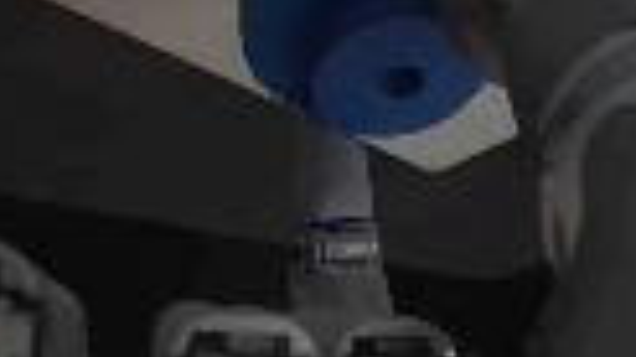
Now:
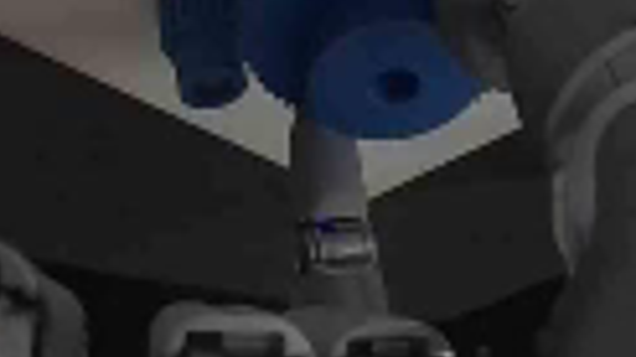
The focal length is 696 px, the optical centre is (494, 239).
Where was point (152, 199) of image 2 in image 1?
[265, 173]
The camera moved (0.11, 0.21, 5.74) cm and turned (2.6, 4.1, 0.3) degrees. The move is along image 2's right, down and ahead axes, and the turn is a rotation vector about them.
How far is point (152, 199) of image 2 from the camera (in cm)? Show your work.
Match in image 1: (265, 173)
Lens distortion: too large to triangulate
Estimated depth ≈ 23.7 cm
